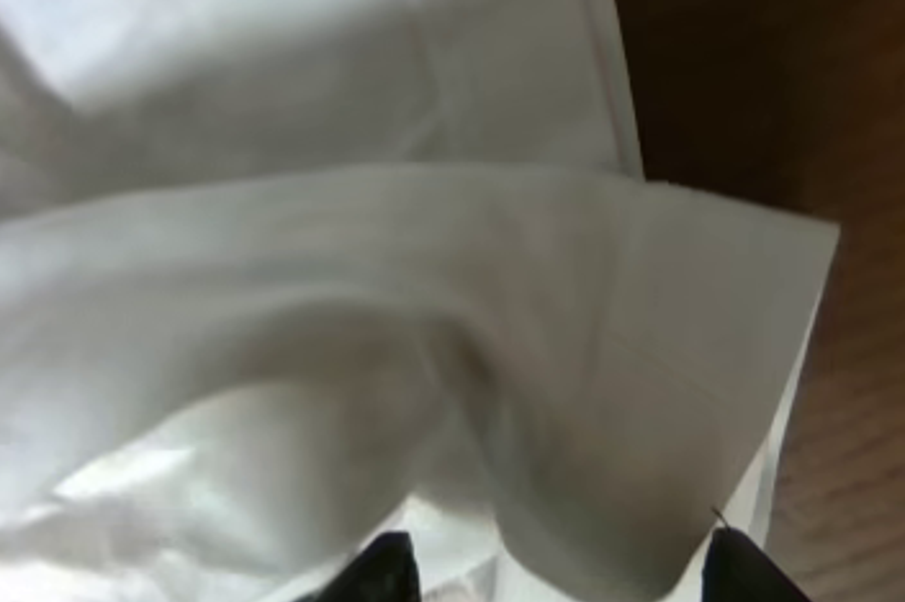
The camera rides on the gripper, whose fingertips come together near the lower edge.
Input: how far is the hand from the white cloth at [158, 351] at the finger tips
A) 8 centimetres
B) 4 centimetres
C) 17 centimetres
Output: A
